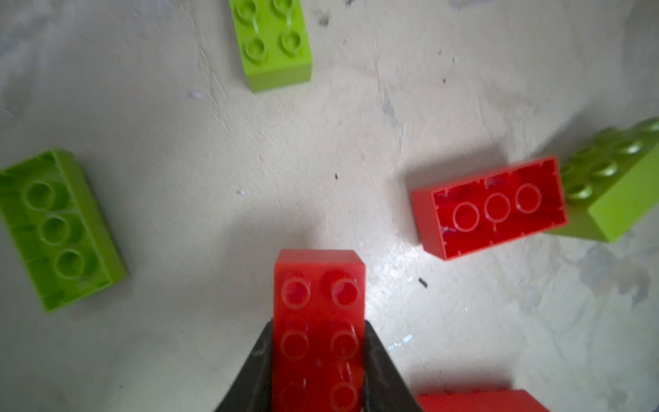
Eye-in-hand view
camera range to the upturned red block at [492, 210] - 113 mm.
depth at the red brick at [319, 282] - 73 mm.
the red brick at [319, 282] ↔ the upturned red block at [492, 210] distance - 97 mm.
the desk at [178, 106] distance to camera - 120 mm.
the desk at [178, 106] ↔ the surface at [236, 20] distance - 50 mm.
